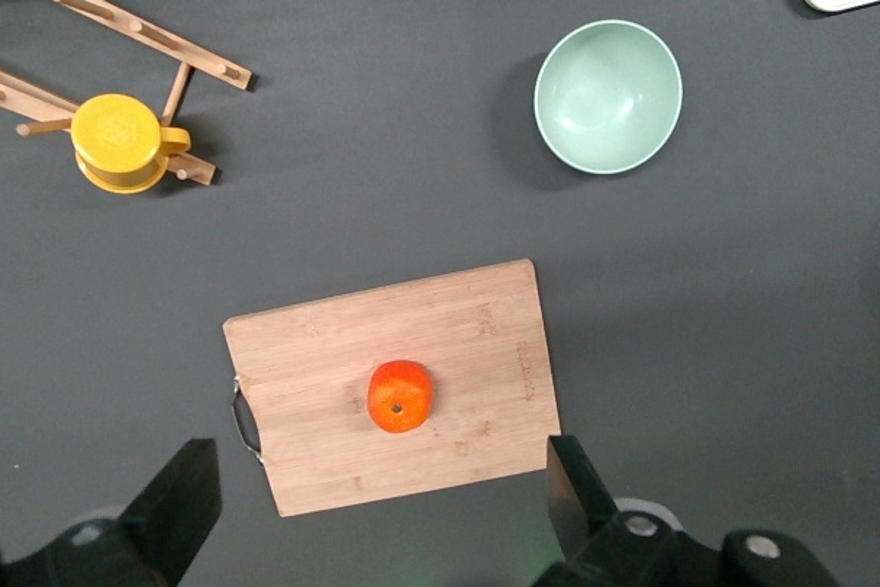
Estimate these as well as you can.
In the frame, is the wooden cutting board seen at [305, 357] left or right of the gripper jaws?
left

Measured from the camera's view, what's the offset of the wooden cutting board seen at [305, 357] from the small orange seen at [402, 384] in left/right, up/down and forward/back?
10.5 centimetres to the left / 1.9 centimetres up / 4.6 centimetres forward

